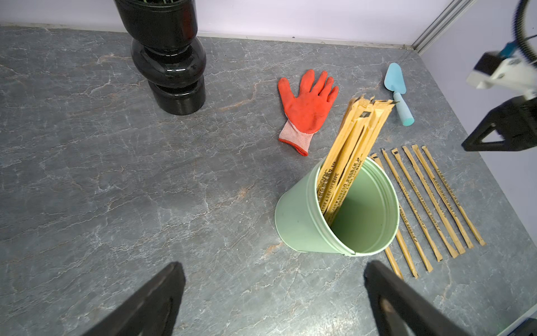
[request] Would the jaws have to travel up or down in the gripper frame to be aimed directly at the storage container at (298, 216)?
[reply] down
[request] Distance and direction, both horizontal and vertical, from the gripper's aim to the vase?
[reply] left: 14.3 centimetres / up: 8.5 centimetres
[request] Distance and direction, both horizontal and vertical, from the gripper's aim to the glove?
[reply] right: 8.8 centimetres / up: 0.5 centimetres
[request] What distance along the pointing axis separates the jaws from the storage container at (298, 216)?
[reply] ~11.4 centimetres
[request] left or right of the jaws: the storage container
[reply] right
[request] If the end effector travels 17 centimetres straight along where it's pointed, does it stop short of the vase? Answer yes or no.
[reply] yes
